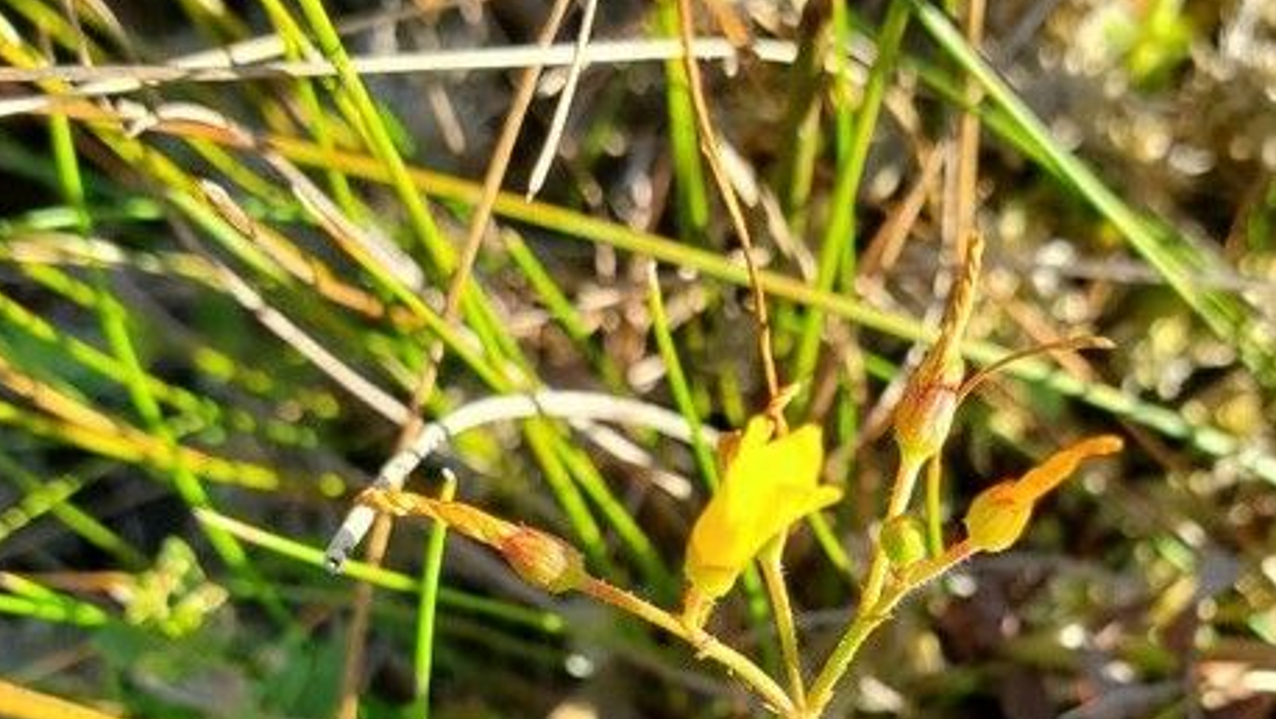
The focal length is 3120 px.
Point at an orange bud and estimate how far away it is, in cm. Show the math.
Position in the image: (940, 369)
Endpoints: (912, 458), (979, 235)
Size in pixels = √((979 - 912)² + (458 - 235)²) = 233 px
Actual size ≈ 1.4 cm
Distance = focal length · actual size / size in pixels = 3120 · 1.4 / 233 = 18.7 cm
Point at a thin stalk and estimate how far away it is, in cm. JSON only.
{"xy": [427, 656], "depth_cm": 23.3}
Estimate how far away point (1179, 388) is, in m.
0.287
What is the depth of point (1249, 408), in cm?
28.3
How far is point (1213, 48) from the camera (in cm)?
29.3
